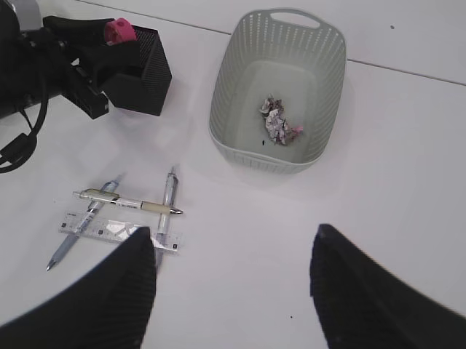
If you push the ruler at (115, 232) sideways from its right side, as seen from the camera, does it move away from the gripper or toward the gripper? away from the gripper
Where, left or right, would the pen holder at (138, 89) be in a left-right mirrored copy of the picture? right
